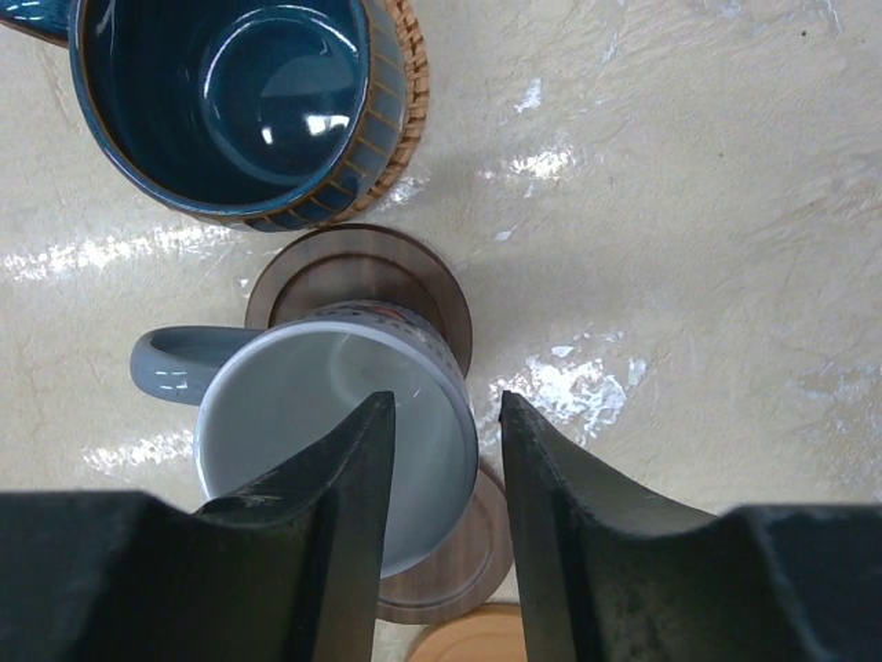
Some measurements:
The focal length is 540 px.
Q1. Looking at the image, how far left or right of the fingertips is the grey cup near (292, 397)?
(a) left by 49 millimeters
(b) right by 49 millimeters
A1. (a)

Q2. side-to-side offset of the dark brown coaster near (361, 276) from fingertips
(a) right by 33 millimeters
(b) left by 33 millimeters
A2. (b)

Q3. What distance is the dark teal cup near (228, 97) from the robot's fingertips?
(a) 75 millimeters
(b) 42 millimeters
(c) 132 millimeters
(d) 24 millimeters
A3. (c)

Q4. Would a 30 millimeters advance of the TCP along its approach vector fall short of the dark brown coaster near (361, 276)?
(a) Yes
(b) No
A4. (a)

